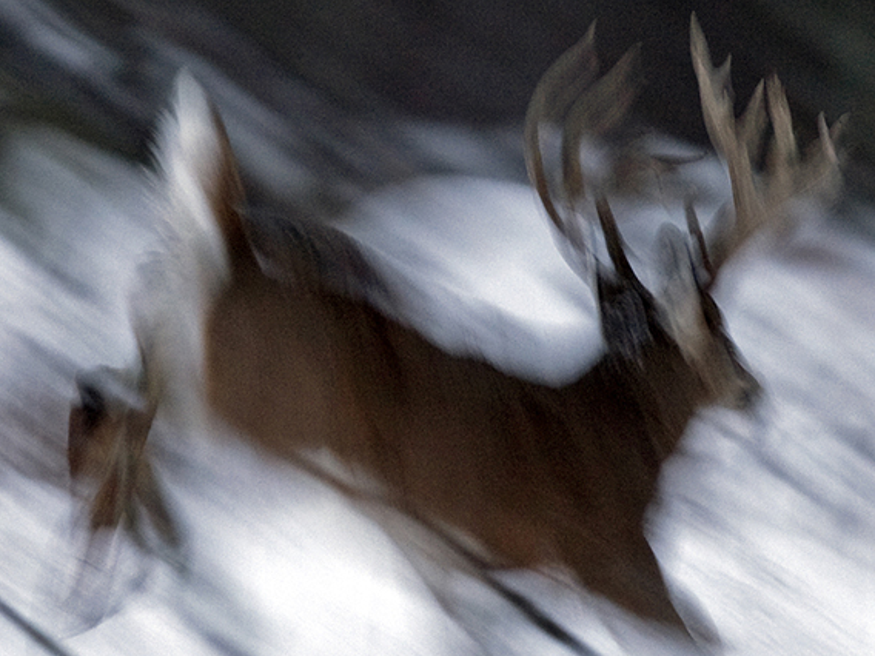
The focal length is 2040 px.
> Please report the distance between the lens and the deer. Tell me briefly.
The z-distance from the camera to the deer is 3.49 metres.
